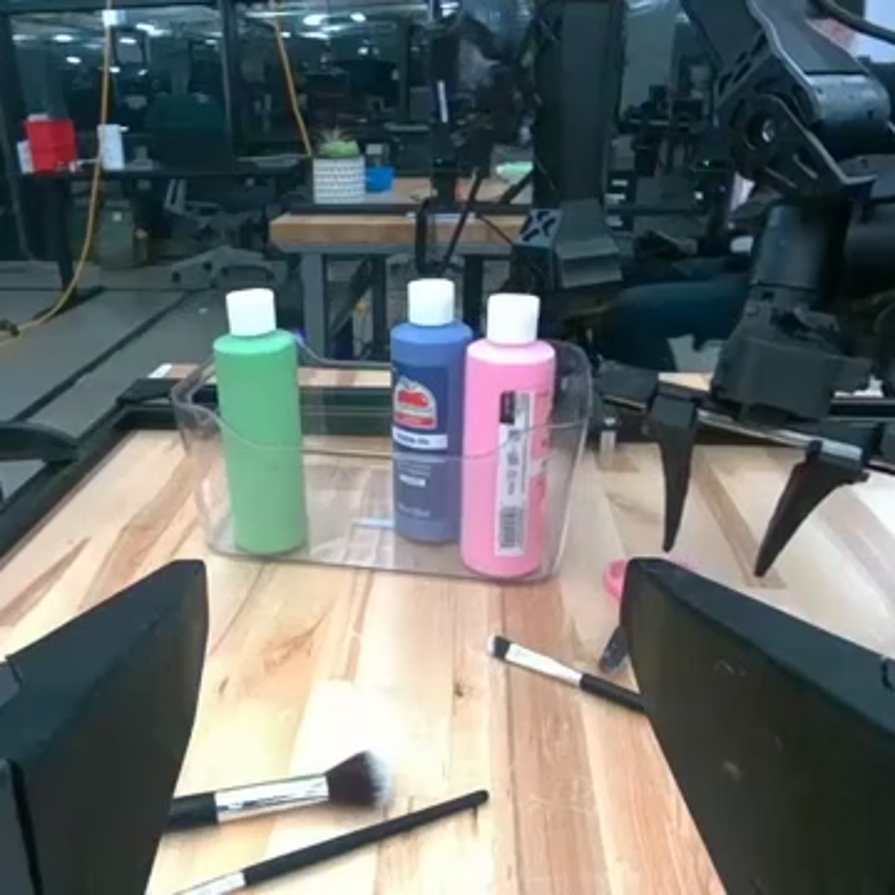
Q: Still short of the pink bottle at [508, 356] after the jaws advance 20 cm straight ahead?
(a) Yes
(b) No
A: a
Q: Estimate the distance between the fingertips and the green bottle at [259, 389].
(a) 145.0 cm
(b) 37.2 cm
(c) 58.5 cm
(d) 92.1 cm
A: b
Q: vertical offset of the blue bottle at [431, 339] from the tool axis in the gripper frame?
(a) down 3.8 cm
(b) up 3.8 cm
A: a
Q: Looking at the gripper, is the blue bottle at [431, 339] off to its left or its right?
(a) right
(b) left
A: a
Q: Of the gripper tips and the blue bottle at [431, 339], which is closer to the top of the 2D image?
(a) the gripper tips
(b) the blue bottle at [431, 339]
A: b
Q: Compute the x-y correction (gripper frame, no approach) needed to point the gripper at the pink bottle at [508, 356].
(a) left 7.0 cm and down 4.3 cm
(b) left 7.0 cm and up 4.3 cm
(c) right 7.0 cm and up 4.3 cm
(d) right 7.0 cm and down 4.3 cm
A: d
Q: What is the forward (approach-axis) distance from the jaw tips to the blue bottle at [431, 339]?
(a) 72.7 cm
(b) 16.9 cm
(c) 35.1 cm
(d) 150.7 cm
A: c
